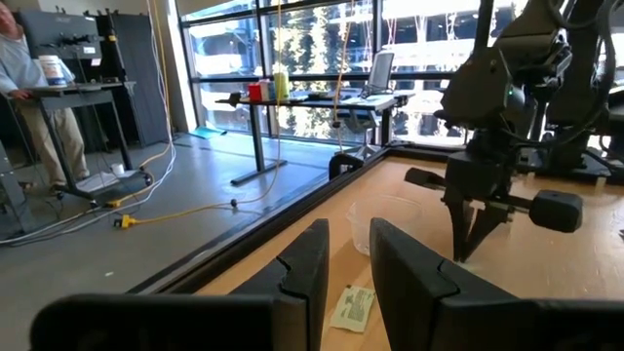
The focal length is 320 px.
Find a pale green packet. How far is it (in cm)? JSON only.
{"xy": [349, 317], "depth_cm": 31.2}
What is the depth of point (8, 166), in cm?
220.8
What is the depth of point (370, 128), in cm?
272.4
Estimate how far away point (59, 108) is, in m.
2.447
